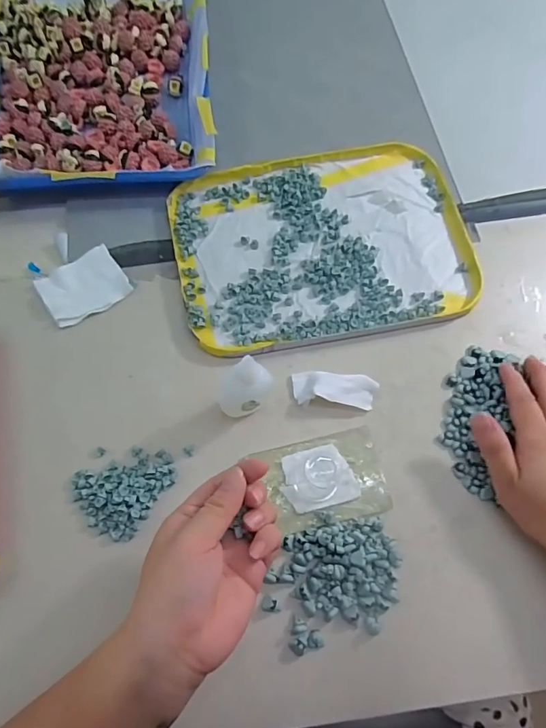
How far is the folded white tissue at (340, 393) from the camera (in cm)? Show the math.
Opposite edges: (290, 379), (379, 387)
Actual span ≈ 7.6 cm
Span in the image = √((379 − 290)² + (387 − 379)²) = 89 px
Focal length ≈ 460 px
Distance from the camera = focal length × actual span ÷ span in the image = 460 × 7.6 ÷ 89 = 39.3 cm
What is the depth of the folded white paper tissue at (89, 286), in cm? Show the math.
Opposite edges: (46, 309), (121, 269)
Actual span ≈ 8.1 cm
Span in the image = √((121 − 46)² + (309 − 269)²) = 85 px
Distance from the camera = focal length × actual span ÷ span in the image = 460 × 8.1 ÷ 85 = 43.8 cm
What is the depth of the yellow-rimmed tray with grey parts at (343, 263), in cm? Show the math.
Opposite edges: (178, 271), (464, 222)
Actual span ≈ 28.3 cm
Span in the image = √((464 − 178)² + (271 − 222)²) = 290 px
Distance from the camera = focal length × actual span ÷ span in the image = 460 × 28.3 ÷ 290 = 44.9 cm
